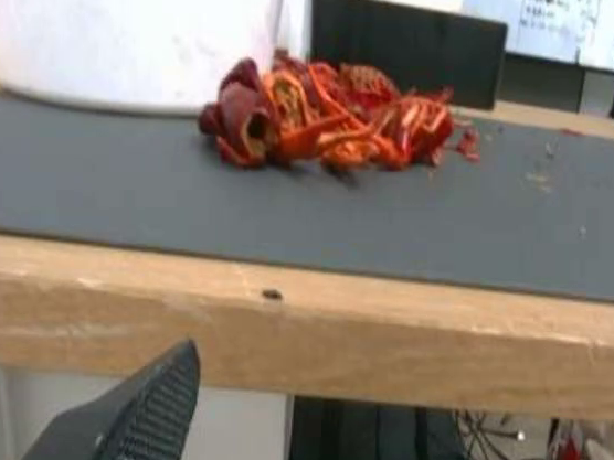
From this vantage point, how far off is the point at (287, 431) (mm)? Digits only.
995
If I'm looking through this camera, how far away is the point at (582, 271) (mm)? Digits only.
193
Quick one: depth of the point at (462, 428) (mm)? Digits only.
1465
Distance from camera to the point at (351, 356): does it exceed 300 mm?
no
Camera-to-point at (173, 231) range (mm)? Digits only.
188
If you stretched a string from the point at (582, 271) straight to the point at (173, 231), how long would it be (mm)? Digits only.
150
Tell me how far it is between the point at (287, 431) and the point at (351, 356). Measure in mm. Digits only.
881
